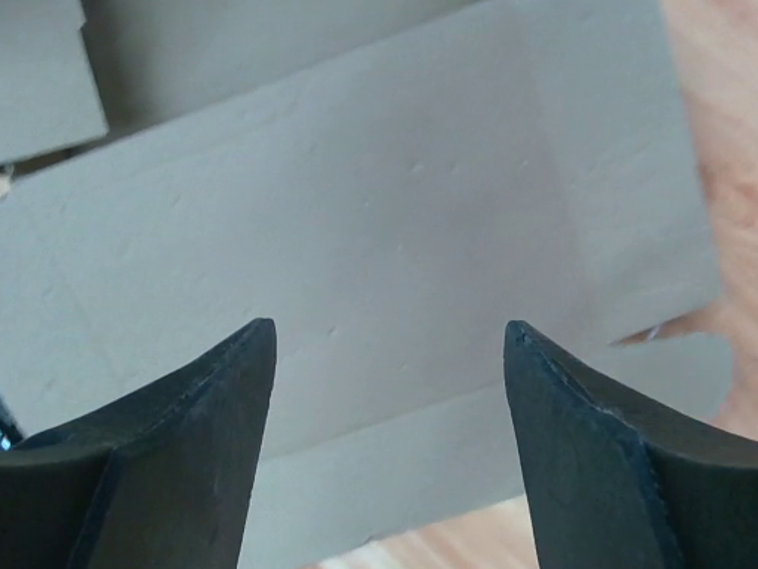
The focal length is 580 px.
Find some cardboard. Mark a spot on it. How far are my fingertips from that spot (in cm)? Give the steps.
Where the fingertips would meet: at (368, 333), depth ≈ 14.9 cm
Cardboard: at (389, 201), depth ≈ 27.6 cm
Ahead = object depth − fingertip depth = 27.6 − 14.9 = 12.7 cm
Right of the fingertips ≈ 0.4 cm
Down from the fingertips ≈ -4.6 cm
Straight-line distance = √(ahead² + right² + down²) = √(12.7² + 0.4² + (-4.6)²) = 13.5 cm
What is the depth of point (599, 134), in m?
0.267
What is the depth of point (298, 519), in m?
0.316
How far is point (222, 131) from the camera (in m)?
0.272
